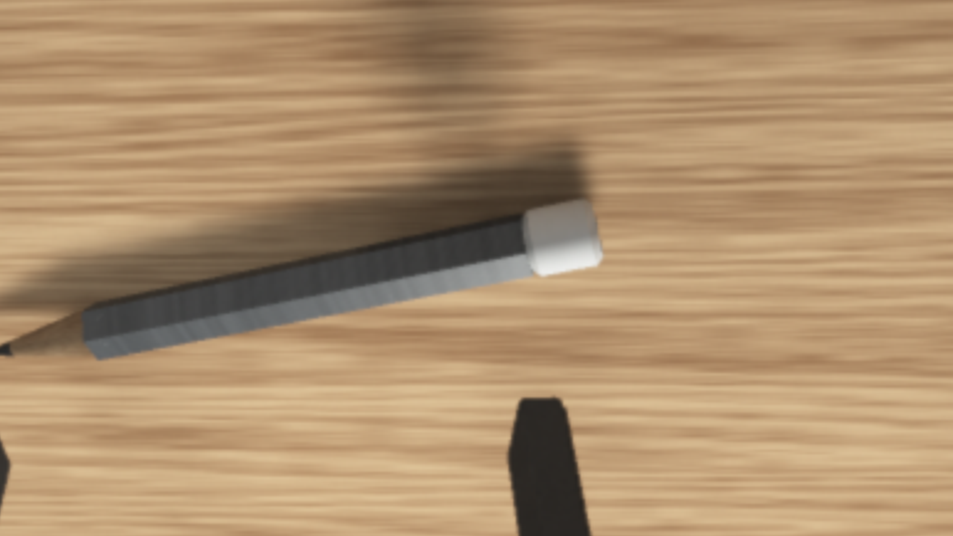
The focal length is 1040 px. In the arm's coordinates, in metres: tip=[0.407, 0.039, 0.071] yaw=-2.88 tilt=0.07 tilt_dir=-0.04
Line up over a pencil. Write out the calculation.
Pencil: pixel (327, 285)
Spot straight below the gripper: (273, 307)
Offset right in the image ≈ 0.008 m
Offset up in the image ≈ 0.003 m
Image right, in the arm's axes = (cos(yaw), sin(yaw)) = (cos(-2.88), sin(-2.88)) = (-0.966, -0.259)
Image up, in the arm's axes = (-sin(yaw), cos(yaw)) = (0.259, -0.966)
Move = offset right × image right + offset up × image up = 0.008 × (-0.966, -0.259) + 0.003 × (0.259, -0.966) = (-0.007, -0.005) m
Goal = tip + move = (0.407, 0.039) + (-0.007, -0.005) = (0.400, 0.034) m
Length of the move = √((-0.007)² + (-0.005)²) = 0.009 m
Lined up already (within 0.02 m)? 0.009 < 0.02, so yes
